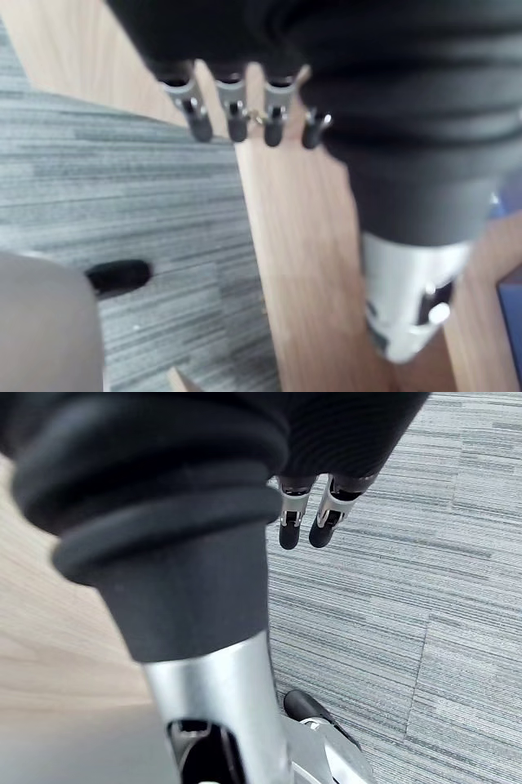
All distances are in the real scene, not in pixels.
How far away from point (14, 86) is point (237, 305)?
0.658 metres

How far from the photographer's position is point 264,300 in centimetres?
65.4

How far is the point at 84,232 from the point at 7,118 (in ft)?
0.839

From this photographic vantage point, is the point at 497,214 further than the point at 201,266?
No

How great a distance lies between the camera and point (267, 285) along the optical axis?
2.069 ft

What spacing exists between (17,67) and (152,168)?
1.030 ft

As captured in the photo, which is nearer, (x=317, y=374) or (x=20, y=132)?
(x=20, y=132)

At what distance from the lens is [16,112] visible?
472 mm

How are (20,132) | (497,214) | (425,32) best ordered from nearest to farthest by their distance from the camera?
1. (425,32)
2. (497,214)
3. (20,132)

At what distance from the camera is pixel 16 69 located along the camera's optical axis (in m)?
0.485

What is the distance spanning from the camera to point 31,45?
34.8cm

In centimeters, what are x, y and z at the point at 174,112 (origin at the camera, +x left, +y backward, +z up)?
(19.5, -52.6, 18.8)

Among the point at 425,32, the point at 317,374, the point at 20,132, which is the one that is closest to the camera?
the point at 425,32

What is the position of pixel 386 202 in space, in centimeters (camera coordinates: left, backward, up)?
(-2.0, -4.0, 0.0)

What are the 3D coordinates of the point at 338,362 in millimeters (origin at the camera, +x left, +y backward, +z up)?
(-189, -646, -421)

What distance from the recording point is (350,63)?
38 millimetres

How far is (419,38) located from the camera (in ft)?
0.105

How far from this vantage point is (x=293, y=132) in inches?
25.79

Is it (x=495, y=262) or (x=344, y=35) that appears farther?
(x=495, y=262)

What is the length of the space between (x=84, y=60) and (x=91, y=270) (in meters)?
0.363

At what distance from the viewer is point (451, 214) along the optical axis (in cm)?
3.7

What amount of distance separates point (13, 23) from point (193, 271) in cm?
50.1

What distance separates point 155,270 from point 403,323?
0.574m
